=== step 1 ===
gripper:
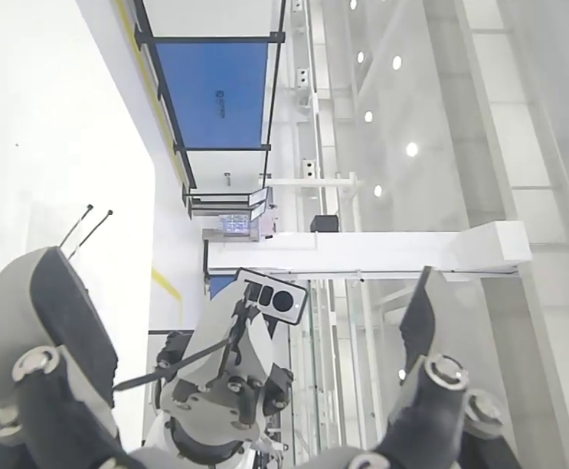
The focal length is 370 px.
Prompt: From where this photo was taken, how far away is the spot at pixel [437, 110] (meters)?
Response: 4.63 m

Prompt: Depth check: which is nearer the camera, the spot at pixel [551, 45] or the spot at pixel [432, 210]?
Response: the spot at pixel [551, 45]

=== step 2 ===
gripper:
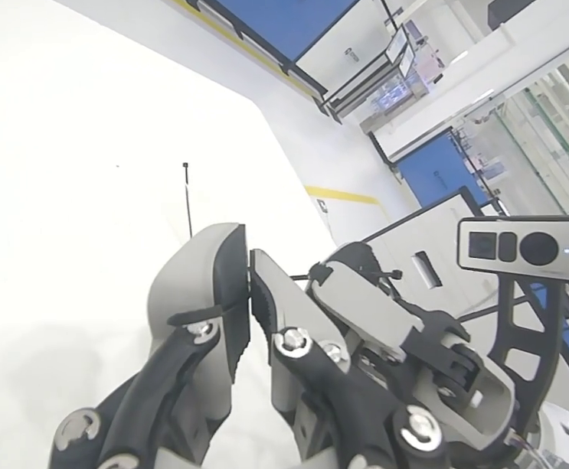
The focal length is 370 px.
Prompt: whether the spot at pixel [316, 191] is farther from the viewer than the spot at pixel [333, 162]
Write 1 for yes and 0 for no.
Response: 0

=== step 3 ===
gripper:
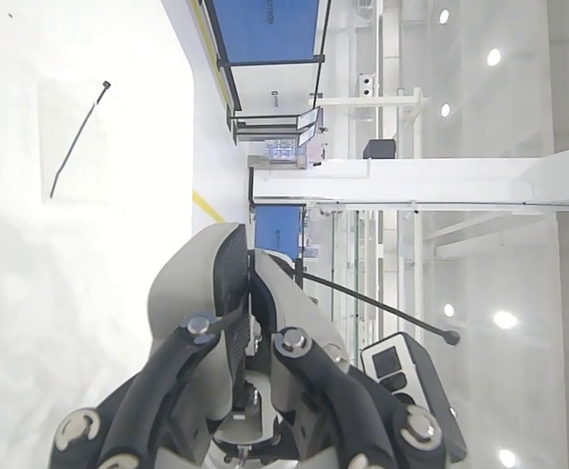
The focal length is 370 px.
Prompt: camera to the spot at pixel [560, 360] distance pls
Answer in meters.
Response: 3.29 m

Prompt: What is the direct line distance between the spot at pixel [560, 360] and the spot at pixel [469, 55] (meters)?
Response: 3.52 m

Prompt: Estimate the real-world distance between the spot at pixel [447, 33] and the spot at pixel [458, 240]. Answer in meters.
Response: 2.77 m

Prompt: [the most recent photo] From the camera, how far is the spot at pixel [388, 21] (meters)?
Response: 5.41 m

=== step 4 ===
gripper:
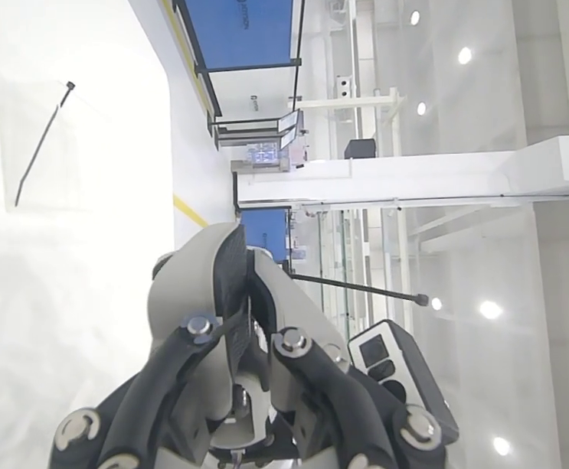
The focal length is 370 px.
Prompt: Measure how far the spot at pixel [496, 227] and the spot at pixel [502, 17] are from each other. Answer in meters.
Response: 2.09 m

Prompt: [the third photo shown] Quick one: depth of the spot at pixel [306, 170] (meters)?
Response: 4.30 m

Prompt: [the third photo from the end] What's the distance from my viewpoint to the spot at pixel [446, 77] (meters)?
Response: 3.80 m

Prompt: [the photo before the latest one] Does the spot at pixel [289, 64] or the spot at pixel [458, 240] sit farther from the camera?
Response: the spot at pixel [458, 240]

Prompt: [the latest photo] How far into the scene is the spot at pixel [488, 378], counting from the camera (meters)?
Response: 4.00 m

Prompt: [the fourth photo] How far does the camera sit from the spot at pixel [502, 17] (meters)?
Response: 3.72 m

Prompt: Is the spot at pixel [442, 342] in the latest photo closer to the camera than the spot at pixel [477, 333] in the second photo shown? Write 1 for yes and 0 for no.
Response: 0

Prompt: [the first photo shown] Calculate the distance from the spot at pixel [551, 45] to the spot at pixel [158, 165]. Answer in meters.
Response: 3.93 m

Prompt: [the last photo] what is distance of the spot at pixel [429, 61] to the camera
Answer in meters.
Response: 4.84 m

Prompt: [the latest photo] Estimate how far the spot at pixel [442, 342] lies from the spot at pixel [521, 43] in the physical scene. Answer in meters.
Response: 3.45 m

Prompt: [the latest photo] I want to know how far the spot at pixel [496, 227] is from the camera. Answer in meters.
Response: 3.98 m

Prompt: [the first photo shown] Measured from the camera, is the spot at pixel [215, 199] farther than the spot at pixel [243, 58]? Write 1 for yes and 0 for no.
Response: 1

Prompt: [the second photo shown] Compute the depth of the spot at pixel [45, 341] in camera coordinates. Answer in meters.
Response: 0.20 m

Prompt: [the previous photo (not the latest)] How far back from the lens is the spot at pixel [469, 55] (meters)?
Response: 4.49 m

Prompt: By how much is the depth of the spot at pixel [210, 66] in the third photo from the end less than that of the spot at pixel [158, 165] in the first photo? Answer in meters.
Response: 0.68 m

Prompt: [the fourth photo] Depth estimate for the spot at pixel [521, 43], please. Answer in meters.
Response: 3.52 m

